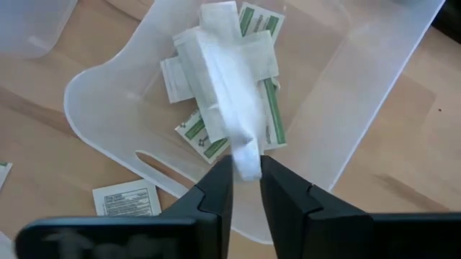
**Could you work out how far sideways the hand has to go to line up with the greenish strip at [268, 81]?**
right 1.9 cm

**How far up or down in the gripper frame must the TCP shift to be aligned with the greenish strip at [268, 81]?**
up 2.6 cm

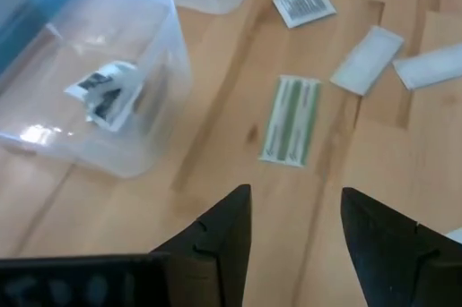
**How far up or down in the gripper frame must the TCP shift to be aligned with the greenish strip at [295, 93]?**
up 1.1 cm

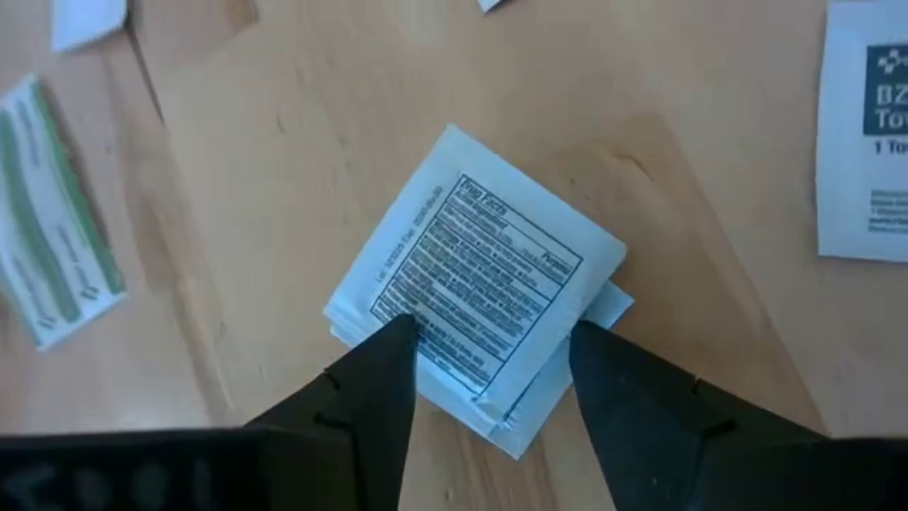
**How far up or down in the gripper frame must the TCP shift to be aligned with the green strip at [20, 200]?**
up 2.1 cm

